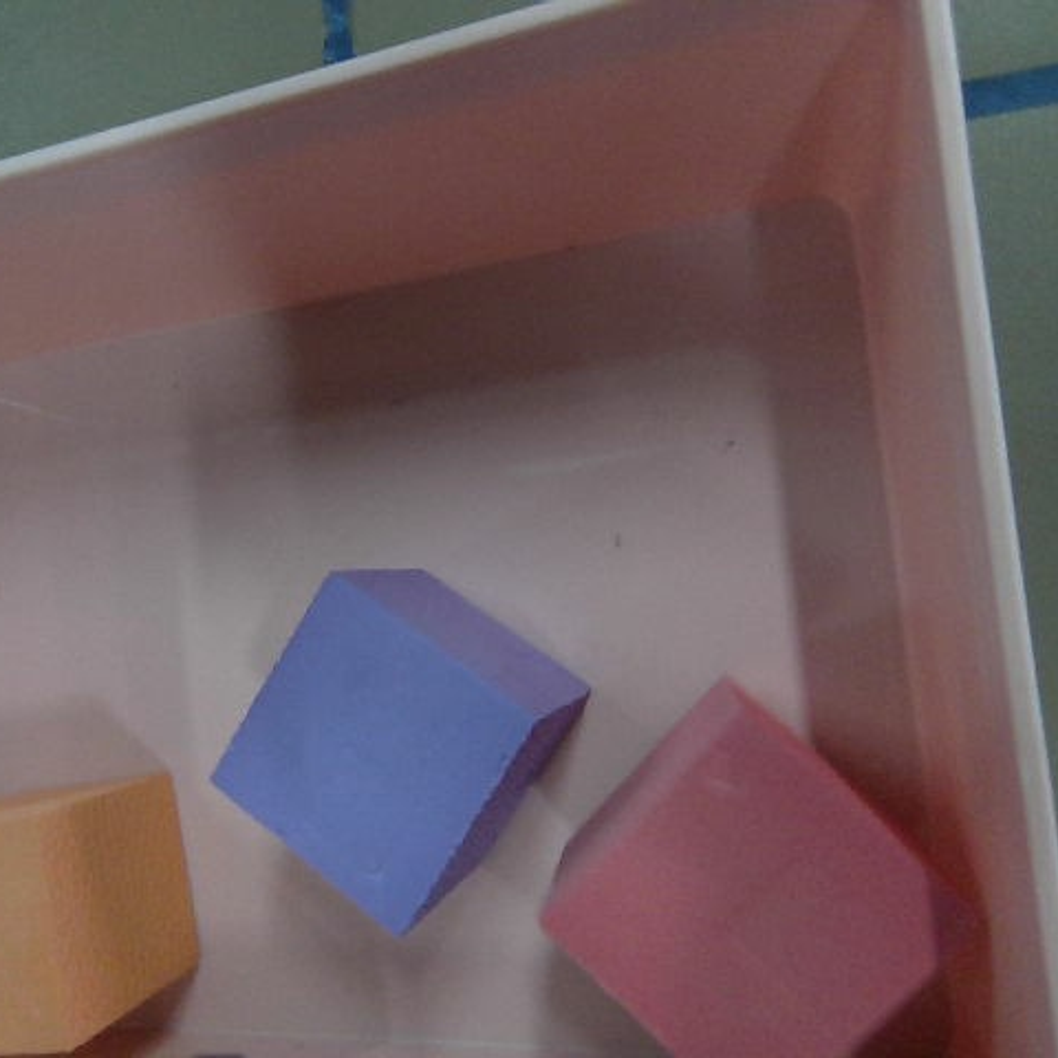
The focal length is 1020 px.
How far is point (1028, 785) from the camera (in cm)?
15.7
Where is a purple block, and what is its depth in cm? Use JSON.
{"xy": [386, 750], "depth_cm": 23.5}
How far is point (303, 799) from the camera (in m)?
0.242
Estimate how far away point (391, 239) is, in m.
0.276
